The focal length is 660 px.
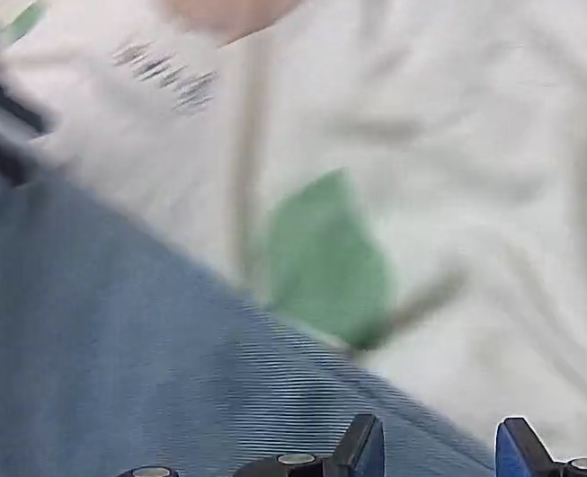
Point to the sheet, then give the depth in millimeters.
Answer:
(548,69), 242 millimeters

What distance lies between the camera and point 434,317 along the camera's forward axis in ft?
0.703

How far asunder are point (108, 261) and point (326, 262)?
3.99 inches

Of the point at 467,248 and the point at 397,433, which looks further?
the point at 467,248

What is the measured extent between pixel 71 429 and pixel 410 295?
0.485ft

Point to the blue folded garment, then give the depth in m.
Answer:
[8, 294], 0.311 m

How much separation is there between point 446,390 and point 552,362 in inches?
1.35

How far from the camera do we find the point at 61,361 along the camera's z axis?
0.894 feet

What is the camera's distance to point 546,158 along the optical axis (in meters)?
0.222

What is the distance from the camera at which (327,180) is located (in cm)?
26.3

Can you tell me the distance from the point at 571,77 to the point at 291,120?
11.9 centimetres

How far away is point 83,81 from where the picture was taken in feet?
1.270

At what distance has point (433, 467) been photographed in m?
0.185

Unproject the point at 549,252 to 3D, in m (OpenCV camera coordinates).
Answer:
(0.083, 0.004, 0.205)

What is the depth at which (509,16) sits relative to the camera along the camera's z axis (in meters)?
0.266

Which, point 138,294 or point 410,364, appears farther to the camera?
point 138,294

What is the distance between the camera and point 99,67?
1.266 ft

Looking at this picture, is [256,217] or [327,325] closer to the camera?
[327,325]

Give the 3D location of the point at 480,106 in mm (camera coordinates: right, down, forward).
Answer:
(71, -52, 248)
